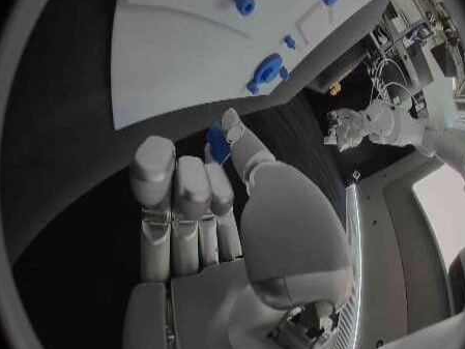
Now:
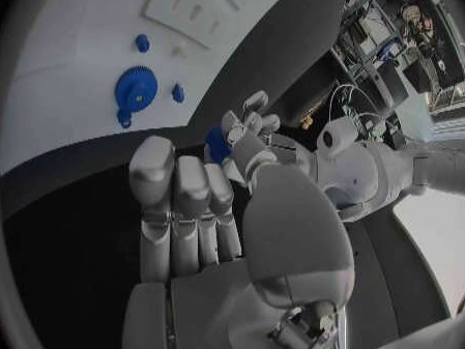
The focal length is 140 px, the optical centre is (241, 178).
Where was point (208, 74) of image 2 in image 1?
[297, 58]
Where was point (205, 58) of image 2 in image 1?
[302, 50]
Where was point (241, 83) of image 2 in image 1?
[308, 63]
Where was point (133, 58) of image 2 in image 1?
[276, 47]
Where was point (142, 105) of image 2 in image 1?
[269, 78]
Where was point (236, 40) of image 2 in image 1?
[320, 39]
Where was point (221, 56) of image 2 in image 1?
[309, 48]
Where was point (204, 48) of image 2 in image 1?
[305, 44]
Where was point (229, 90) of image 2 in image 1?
[299, 68]
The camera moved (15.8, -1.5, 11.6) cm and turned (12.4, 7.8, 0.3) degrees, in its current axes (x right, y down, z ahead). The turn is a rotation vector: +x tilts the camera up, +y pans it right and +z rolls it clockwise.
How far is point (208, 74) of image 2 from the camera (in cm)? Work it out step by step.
Same point in image 1: (297, 58)
Lens distortion: too large to triangulate
Depth ≈ 23.0 cm
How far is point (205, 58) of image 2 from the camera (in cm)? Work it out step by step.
Same point in image 1: (302, 50)
Lens distortion: too large to triangulate
Depth ≈ 19.4 cm
